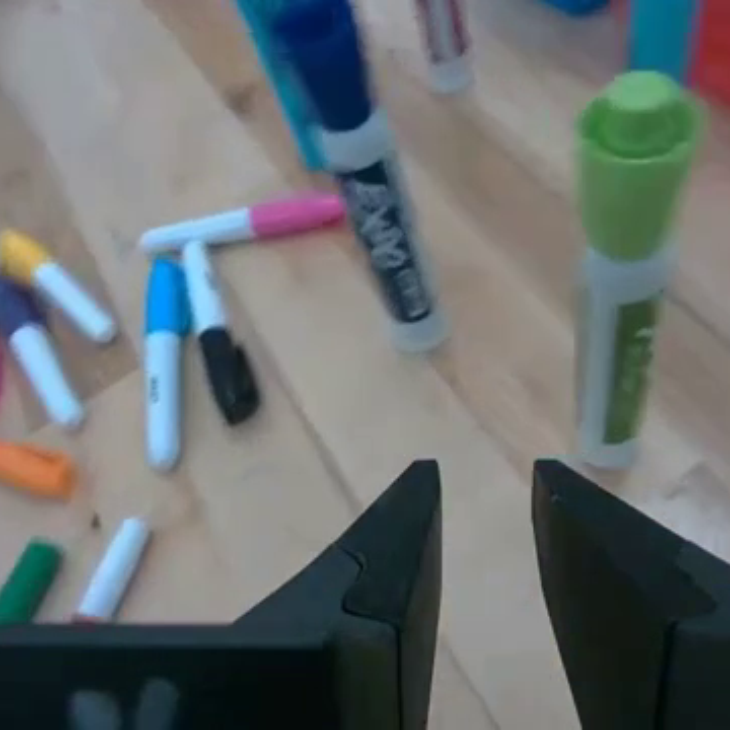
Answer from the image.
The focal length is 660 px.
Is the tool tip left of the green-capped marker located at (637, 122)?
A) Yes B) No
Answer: A
